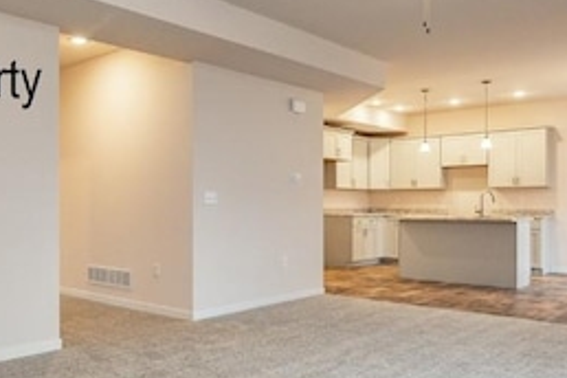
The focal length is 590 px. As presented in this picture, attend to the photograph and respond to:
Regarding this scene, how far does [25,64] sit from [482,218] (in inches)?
240

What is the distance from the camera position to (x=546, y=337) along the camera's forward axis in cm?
505

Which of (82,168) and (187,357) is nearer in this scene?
(187,357)

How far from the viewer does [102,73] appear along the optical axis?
603 centimetres

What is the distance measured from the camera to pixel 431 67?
745 centimetres

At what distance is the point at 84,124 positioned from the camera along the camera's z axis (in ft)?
20.2

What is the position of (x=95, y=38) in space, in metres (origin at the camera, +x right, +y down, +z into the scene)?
(-1.53, -1.21, 4.58)

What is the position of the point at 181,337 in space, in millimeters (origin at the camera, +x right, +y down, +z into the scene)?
(-844, 1189, 4600)

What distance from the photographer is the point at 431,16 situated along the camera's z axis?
544 cm

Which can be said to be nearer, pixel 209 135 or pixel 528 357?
pixel 528 357

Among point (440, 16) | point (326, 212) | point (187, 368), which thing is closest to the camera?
point (187, 368)

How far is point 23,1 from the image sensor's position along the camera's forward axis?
366 centimetres

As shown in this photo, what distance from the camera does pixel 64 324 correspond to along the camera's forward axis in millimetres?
4901

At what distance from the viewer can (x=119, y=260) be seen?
583 cm

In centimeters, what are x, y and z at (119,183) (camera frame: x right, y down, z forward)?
(-171, -5, 584)

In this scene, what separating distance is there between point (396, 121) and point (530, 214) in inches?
106

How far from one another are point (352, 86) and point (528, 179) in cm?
411

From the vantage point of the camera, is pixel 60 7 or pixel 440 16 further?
pixel 440 16

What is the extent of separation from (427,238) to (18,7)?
6377 mm

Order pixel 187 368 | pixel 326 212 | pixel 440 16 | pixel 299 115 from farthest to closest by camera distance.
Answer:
pixel 326 212
pixel 299 115
pixel 440 16
pixel 187 368

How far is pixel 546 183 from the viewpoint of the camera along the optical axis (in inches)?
383

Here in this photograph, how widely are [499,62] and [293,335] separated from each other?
431 cm

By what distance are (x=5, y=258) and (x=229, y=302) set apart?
2450 mm
